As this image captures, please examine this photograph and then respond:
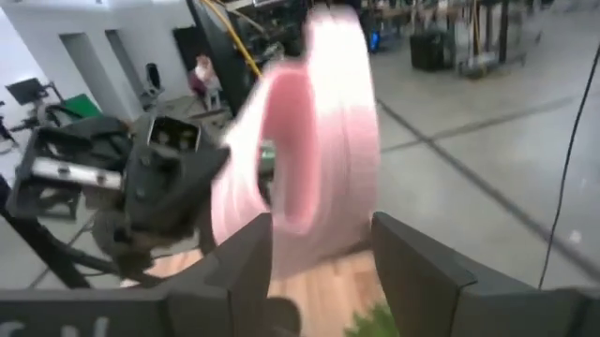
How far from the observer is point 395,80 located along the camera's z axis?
4.98m

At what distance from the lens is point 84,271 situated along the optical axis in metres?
0.77

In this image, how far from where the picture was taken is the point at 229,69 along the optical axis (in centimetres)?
90.5

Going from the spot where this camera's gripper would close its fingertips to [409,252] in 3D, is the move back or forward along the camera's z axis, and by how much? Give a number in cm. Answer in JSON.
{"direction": "back", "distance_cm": 3.1}

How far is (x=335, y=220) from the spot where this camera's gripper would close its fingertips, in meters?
0.009

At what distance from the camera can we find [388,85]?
4.83 meters

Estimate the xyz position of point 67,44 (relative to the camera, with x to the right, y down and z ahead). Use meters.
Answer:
(-3.907, -2.157, 5.109)

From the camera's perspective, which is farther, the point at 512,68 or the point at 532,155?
the point at 512,68

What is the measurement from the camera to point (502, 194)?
6.856 feet

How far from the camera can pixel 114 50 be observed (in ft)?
17.31

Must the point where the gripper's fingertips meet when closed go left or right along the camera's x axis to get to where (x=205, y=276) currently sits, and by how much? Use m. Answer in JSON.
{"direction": "left", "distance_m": 0.029}

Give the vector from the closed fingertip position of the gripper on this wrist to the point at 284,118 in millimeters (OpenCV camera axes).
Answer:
(-17, -45, 45)

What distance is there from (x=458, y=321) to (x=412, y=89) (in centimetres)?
477.6

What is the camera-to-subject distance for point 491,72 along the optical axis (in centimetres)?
407.6

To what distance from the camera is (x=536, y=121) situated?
9.162 ft

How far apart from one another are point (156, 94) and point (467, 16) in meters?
5.22

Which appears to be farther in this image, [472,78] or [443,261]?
[472,78]

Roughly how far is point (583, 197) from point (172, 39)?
565.6 cm

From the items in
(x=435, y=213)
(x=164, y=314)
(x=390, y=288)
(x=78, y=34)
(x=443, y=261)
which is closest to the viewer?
(x=164, y=314)

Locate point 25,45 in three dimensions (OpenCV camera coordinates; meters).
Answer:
(-4.252, -1.976, 4.725)

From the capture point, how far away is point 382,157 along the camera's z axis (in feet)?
9.82

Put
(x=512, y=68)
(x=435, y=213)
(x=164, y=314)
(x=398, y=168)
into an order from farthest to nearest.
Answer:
(x=512, y=68) → (x=398, y=168) → (x=435, y=213) → (x=164, y=314)

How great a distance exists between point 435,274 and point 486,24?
17.077 ft

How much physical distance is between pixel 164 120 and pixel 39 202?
0.11 m

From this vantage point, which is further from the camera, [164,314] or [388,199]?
[388,199]

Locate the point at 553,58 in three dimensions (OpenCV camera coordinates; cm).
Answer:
(328.0, -144.0, 383.9)

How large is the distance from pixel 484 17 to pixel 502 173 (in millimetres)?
2964
